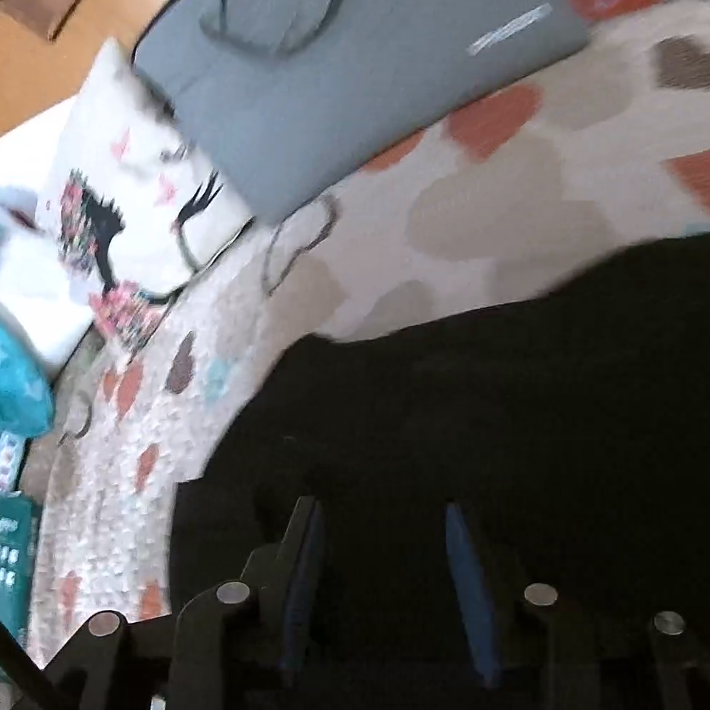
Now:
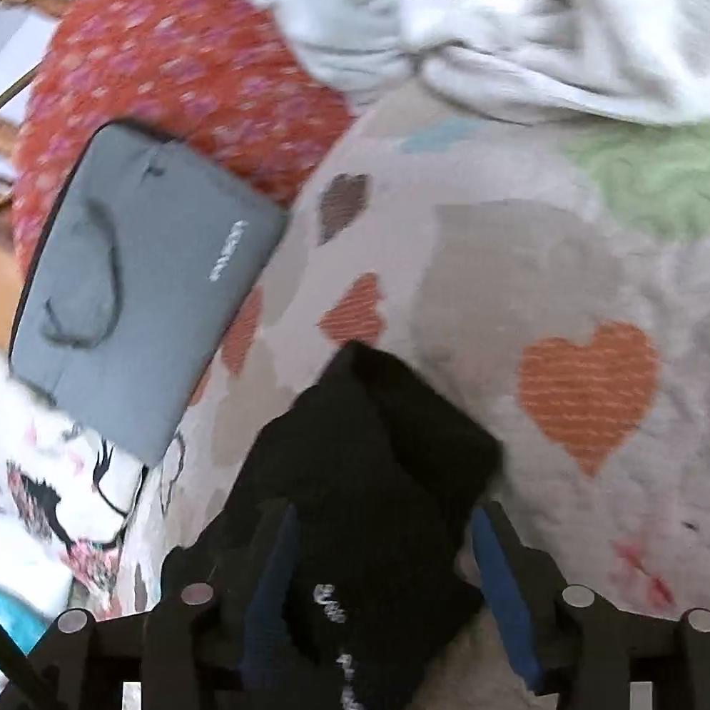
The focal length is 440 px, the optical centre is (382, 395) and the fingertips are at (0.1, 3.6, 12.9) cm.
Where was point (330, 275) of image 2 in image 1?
[681, 122]
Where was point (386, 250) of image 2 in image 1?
out of view
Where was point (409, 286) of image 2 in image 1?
out of view
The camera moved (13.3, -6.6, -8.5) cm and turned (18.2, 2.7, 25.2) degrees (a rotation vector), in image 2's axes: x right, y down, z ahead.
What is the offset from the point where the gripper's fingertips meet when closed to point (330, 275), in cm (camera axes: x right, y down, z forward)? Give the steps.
Match in image 1: (681, 122)
Lens distortion: too large to triangulate
Estimated depth ≈ 32.1 cm
Right of the camera ≈ -3.9 cm
Down from the camera ≈ -9.1 cm
Offset = (right, down, depth) - fingertips = (-3.9, -9.1, 32.1) - (0.1, 3.6, 12.9) = (-4.0, -12.7, 19.2) cm
Between the fingers? no
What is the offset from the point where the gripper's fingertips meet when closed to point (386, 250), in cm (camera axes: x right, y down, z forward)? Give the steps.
Match in image 1: out of view, so can't triangulate
Estimated depth ≈ 27.6 cm
Right of the camera ≈ 0.3 cm
Down from the camera ≈ -9.4 cm
Offset = (right, down, depth) - fingertips = (0.3, -9.4, 27.6) - (0.1, 3.6, 12.9) = (0.2, -13.0, 14.7) cm
Between the fingers? no
